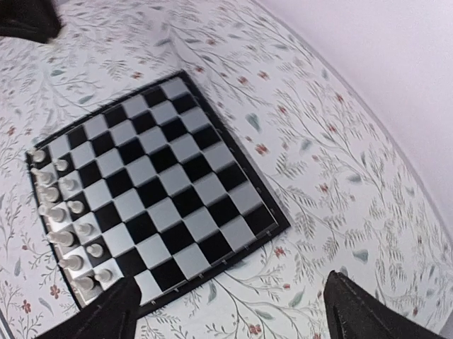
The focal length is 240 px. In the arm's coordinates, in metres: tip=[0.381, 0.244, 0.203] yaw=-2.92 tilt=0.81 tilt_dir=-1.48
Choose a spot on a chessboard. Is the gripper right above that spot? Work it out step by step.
Chessboard: at (150, 194)
Going straight down, the gripper lands at: (210, 269)
Error right in the picture ≈ -0.072 m
Error up in the picture ≈ 0.088 m
Picture right, in the arm's axes = (cos(yaw), sin(yaw)) = (cos(-2.92), sin(-2.92)) = (-0.976, -0.220)
Picture up, in the arm's axes = (-sin(yaw), cos(yaw)) = (0.220, -0.976)
Move = error right × picture right + error up × picture up = -0.072 × (-0.976, -0.220) + 0.088 × (0.220, -0.976) = (0.090, -0.070) m
Target = tip + move = (0.381, 0.244) + (0.090, -0.070) = (0.471, 0.174) m
Distance to move = √(0.090² + (-0.070)²) = 0.114 m
Lined up (within 0.02 m)? 0.114 ≥ 0.02, so no
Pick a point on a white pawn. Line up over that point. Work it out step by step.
White pawn: at (73, 263)
Going straight down, the gripper lands at: (210, 269)
Error right in the picture ≈ -0.166 m
Error up in the picture ≈ -0.004 m
Picture right, in the arm's axes = (cos(yaw), sin(yaw)) = (cos(-2.92), sin(-2.92)) = (-0.976, -0.220)
Picture up, in the arm's axes = (-sin(yaw), cos(yaw)) = (0.220, -0.976)
Move = error right × picture right + error up × picture up = -0.166 × (-0.976, -0.220) + (-0.004) × (0.220, -0.976) = (0.161, 0.040) m
Target = tip + move = (0.381, 0.244) + (0.161, 0.040) = (0.542, 0.284) m
Distance to move = √(0.161² + 0.040²) = 0.166 m
Lined up already (within 0.02 m)? 0.166 ≥ 0.02, so no
